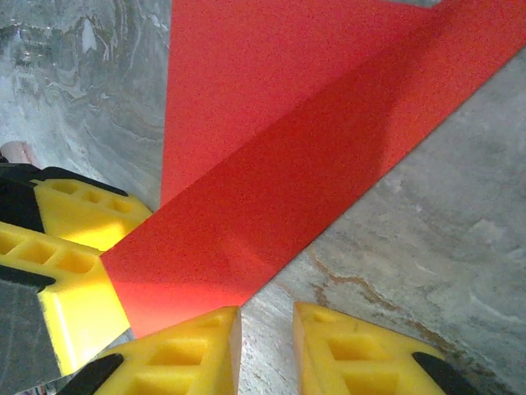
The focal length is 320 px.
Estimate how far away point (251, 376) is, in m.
0.123
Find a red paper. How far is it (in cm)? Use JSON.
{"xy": [212, 246], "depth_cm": 11.4}
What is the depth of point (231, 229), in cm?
10.9
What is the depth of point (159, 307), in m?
0.119
